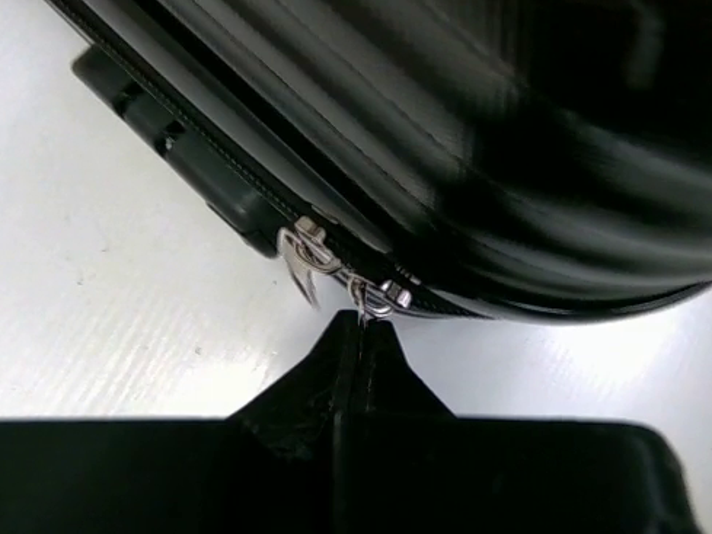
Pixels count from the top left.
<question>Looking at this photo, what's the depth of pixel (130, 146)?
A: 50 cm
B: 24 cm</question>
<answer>B</answer>
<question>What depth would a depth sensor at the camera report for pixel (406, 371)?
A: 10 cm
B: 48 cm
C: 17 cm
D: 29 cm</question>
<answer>A</answer>
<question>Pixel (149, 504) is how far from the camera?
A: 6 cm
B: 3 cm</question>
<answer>B</answer>
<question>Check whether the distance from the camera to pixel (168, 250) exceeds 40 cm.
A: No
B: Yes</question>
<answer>A</answer>
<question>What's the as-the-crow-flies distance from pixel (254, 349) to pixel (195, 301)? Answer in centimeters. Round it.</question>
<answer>3 cm</answer>
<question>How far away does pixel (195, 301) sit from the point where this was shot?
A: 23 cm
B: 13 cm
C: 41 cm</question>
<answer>A</answer>
